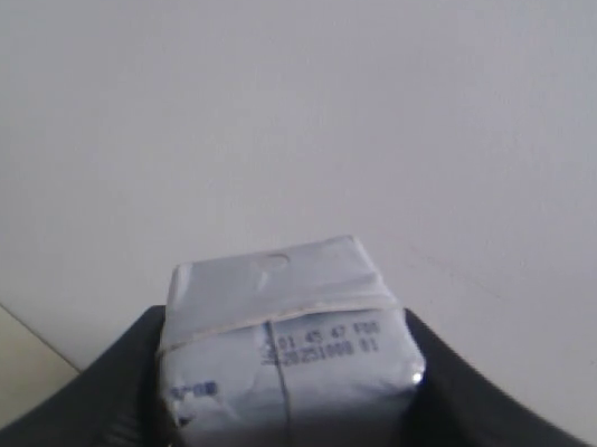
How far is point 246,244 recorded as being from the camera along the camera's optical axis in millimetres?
319

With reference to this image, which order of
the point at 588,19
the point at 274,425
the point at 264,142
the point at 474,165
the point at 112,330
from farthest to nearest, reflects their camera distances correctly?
the point at 112,330, the point at 264,142, the point at 474,165, the point at 588,19, the point at 274,425

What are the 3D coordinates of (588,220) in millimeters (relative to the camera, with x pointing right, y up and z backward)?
(121, 1, -238)

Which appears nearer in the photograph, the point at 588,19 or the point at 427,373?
the point at 427,373

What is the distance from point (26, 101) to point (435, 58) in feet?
0.904

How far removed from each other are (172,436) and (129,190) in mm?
275

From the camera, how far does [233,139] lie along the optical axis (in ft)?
0.996

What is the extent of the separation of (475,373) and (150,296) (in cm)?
29.9

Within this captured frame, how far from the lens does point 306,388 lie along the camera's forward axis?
0.090 metres

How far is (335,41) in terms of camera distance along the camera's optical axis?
263mm

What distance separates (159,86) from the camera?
31.6cm

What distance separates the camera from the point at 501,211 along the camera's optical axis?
253mm

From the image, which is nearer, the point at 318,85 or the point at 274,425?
the point at 274,425

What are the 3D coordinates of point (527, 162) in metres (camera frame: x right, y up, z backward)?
(0.098, 0.026, -0.242)

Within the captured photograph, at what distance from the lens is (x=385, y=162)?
0.884 feet

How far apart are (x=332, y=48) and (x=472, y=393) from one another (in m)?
0.210

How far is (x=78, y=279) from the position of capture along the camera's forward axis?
39.0 cm

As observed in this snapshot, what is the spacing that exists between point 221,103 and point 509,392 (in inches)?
8.14

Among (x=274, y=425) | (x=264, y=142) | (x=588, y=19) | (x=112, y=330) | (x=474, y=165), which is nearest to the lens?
(x=274, y=425)

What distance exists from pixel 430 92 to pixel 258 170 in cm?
10.1

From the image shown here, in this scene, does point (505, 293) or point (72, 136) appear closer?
point (505, 293)

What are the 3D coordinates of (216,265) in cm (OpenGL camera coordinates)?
(-1.8, -0.9, -11.8)

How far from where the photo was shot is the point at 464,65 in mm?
241
